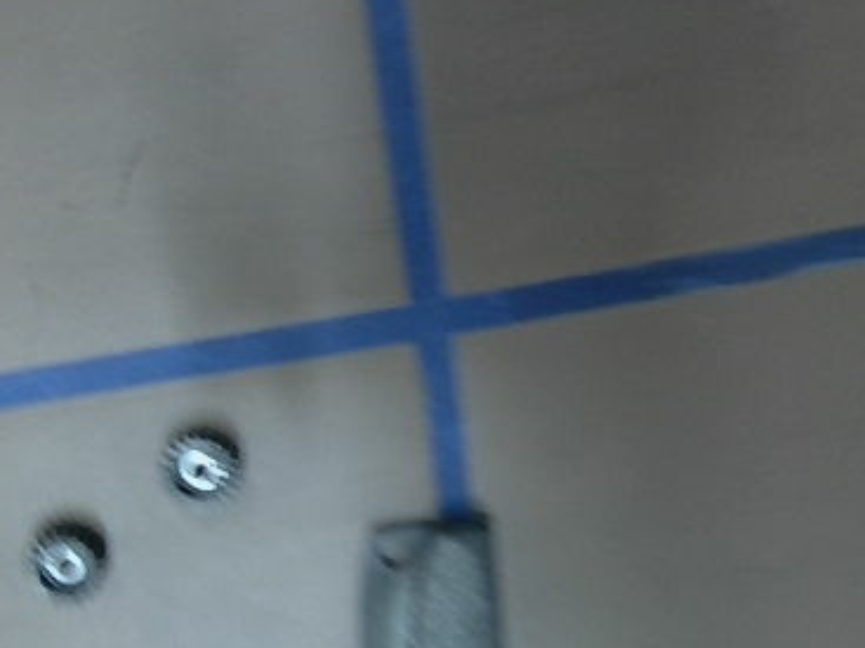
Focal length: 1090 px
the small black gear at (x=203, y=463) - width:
21 mm
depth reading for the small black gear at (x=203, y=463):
299 mm
